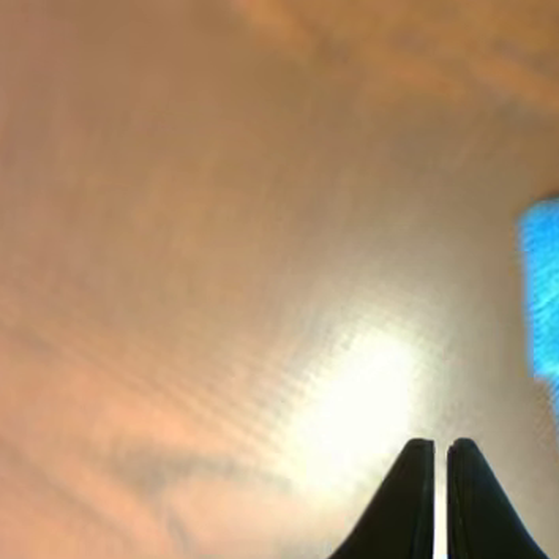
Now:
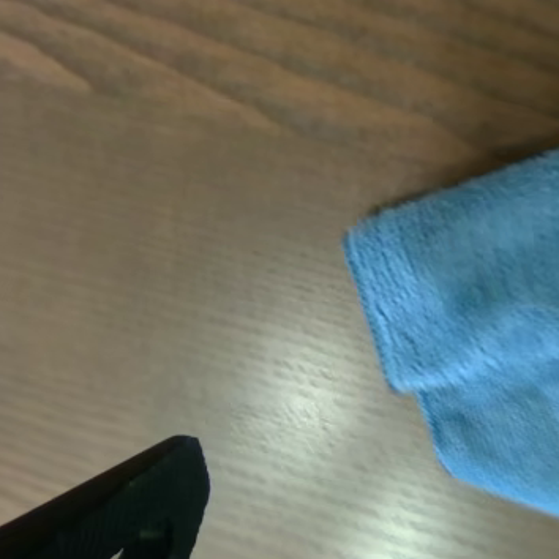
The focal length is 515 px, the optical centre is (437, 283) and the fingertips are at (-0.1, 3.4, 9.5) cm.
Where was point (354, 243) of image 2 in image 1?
[527, 223]
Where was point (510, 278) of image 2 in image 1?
out of view
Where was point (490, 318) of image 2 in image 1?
out of view
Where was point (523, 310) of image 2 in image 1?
out of view
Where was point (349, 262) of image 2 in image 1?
[519, 239]
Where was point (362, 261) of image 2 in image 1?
[532, 240]
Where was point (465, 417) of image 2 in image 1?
out of view
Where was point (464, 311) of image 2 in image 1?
out of view
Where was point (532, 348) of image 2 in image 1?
out of view
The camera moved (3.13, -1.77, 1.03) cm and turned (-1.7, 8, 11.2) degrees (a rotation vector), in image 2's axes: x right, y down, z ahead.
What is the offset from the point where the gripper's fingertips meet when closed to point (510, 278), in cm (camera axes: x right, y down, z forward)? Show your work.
Same point in image 1: out of view, so can't triangulate
Estimated depth ≈ 17.7 cm
Right of the camera = (x − centre x) × depth / focal length = (510 − 437) × 17.7 / 515 = 2.5 cm
Down from the camera = (y − centre y) × depth / focal length = (278 − 283) × 17.7 / 515 = -0.2 cm
Offset = (right, down, depth) − fingertips = (2.5, -0.2, 17.7) − (-0.1, 3.4, 9.5) = (2.6, -3.6, 8.2) cm
If I closed now, would that point be between the fingertips? no
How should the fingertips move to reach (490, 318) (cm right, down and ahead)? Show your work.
Same point in image 1: out of view, so can't triangulate
Estimated depth ≈ 17.9 cm
Right of the camera = (x − centre x) × depth / focal length = (490 − 437) × 17.9 / 515 = 1.8 cm
Down from the camera = (y − centre y) × depth / focal length = (318 − 283) × 17.9 / 515 = 1.2 cm
Offset = (right, down, depth) − fingertips = (1.8, 1.2, 17.9) − (-0.1, 3.4, 9.5) = (1.9, -2.2, 8.4) cm
If I closed now, would that point be between the fingertips? no
